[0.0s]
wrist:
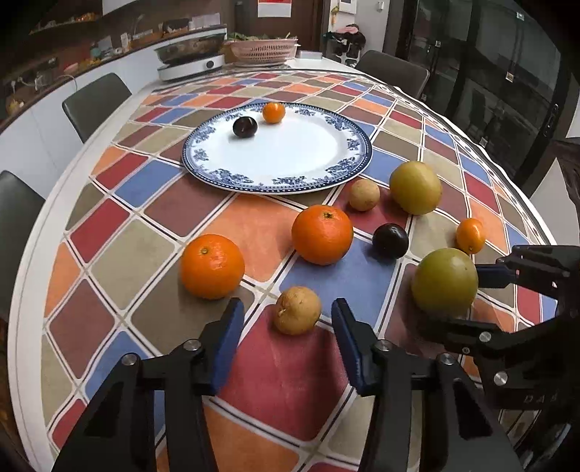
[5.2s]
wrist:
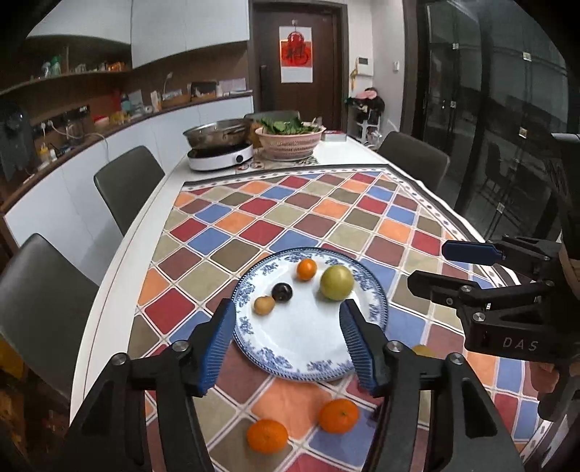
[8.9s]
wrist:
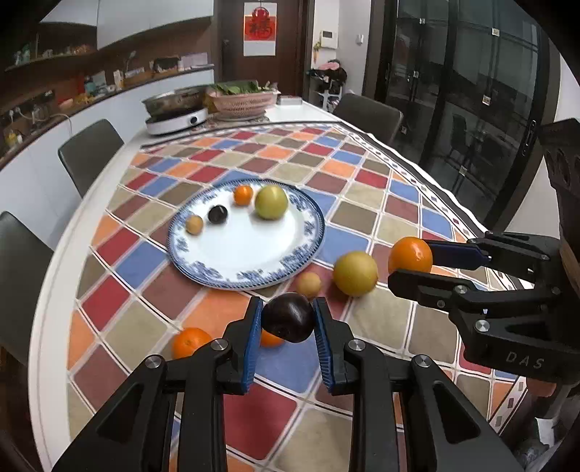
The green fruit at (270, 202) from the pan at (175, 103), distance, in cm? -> 60.7
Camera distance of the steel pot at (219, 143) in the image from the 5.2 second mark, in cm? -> 65.7
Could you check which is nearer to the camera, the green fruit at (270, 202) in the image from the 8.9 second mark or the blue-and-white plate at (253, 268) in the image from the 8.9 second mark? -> blue-and-white plate
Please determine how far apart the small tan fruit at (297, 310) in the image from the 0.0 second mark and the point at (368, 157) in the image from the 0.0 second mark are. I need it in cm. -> 17.8
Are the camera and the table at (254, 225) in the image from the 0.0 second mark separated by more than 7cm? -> Yes
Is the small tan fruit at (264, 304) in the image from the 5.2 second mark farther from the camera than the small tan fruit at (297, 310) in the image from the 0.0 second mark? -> Yes
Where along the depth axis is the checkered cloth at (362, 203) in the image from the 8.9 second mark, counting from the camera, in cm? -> 36.1
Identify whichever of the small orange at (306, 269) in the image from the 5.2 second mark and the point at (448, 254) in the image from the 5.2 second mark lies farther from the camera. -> small orange at (306, 269) in the image from the 5.2 second mark
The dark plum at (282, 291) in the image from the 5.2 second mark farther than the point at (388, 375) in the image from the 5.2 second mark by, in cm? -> 22.9
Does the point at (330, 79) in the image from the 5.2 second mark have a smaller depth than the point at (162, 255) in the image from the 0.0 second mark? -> No
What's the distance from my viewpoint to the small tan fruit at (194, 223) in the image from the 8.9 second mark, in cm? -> 28.0
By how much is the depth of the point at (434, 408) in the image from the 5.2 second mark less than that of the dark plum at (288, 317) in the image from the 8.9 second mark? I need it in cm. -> 5.0
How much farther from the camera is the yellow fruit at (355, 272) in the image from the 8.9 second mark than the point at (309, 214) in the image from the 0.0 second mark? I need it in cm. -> 7.5
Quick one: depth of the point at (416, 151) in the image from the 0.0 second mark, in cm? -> 26.1
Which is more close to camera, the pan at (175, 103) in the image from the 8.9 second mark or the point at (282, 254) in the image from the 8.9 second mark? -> point at (282, 254) in the image from the 8.9 second mark
